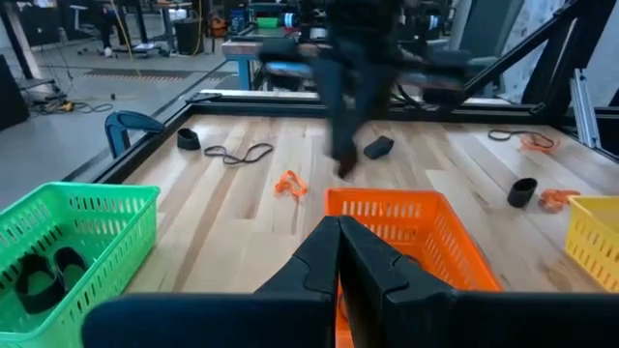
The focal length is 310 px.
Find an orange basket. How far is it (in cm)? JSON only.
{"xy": [409, 217], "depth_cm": 30.3}
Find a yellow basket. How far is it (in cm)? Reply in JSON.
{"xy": [592, 242], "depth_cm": 27.3}
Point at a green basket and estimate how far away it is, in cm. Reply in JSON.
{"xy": [95, 218], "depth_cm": 30.1}
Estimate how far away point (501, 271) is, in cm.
28.8
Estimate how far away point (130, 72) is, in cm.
447.7
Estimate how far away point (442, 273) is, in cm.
26.9
